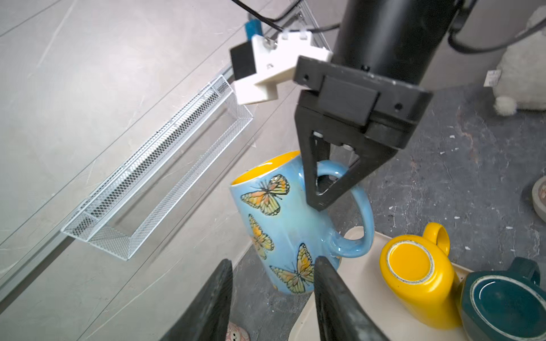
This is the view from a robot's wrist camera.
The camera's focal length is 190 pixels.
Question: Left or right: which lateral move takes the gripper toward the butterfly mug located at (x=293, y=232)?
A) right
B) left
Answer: A) right

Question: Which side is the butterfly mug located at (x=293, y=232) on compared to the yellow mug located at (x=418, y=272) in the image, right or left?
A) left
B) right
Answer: A) left

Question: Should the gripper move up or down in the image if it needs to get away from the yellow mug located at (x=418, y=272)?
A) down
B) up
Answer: B) up

